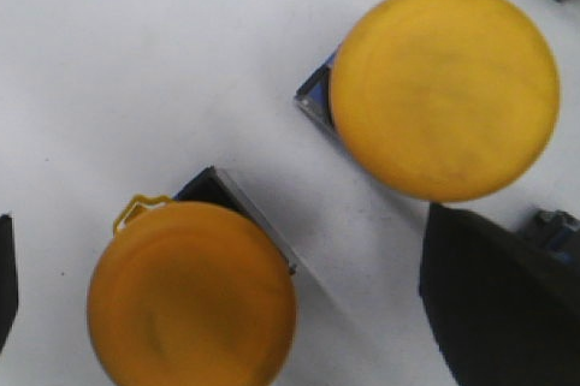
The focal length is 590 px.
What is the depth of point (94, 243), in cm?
18.1
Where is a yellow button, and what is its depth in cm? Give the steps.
Pixel: (447, 84)
Edge pixels: (367, 13), (524, 170)
Apparent size = √((524 - 367)² + (170 - 13)²) = 222 px
Real size ≈ 3.7 cm
Distance from the camera = focal length × real size / apparent size = 590 × 3.7 / 222 = 9.8 cm
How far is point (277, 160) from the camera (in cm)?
17.7
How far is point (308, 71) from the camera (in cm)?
17.7
